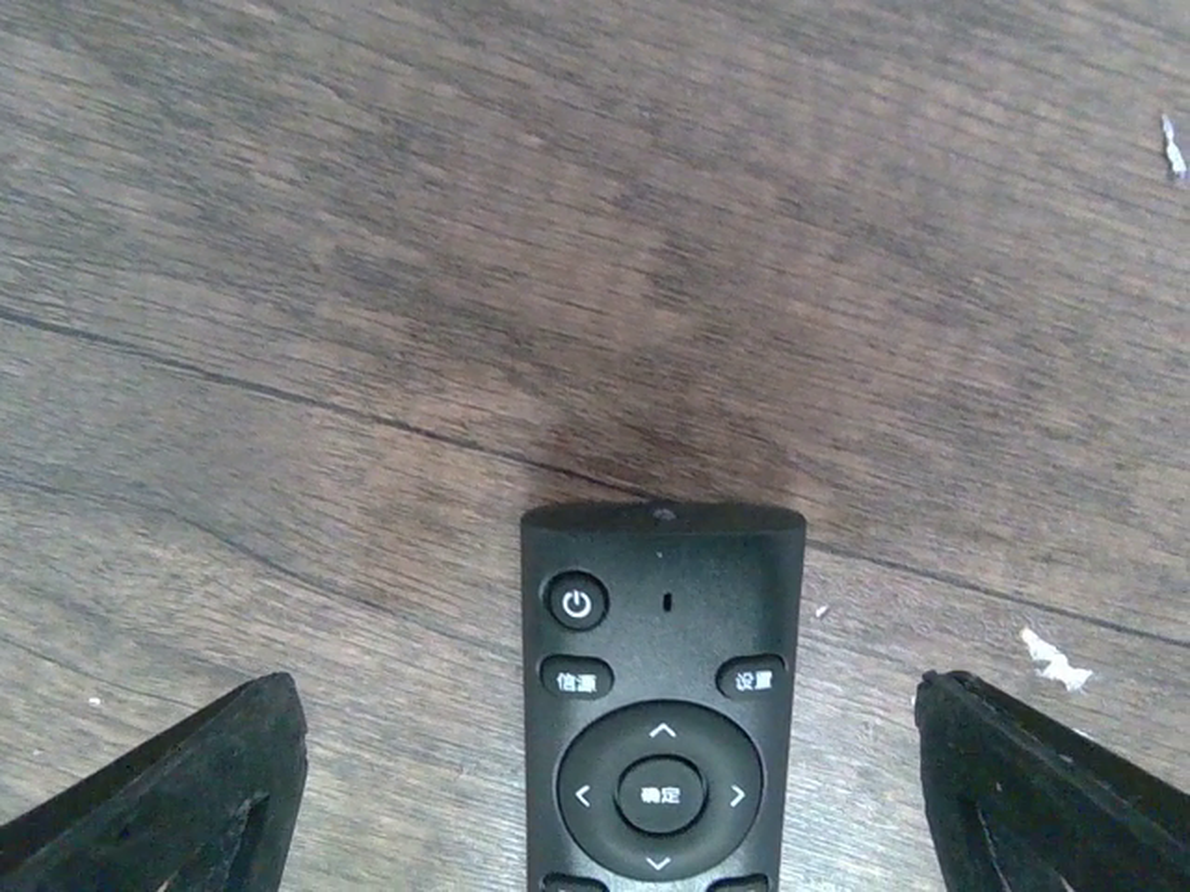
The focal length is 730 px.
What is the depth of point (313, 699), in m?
0.116
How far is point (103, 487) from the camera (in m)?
0.108
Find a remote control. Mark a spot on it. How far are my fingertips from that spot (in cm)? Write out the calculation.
Where the fingertips would meet: at (607, 717), depth ≈ 9.5 cm
Remote control: at (659, 604), depth ≈ 9.8 cm
Ahead = object depth - fingertip depth = 9.8 - 9.5 = 0.3 cm
Right of the fingertips ≈ 0.7 cm
Down from the fingertips ≈ -1.4 cm
Total distance = √(ahead² + right² + down²) = √(0.3² + 0.7² + (-1.4)²) = 1.6 cm
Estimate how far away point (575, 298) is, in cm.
10.3
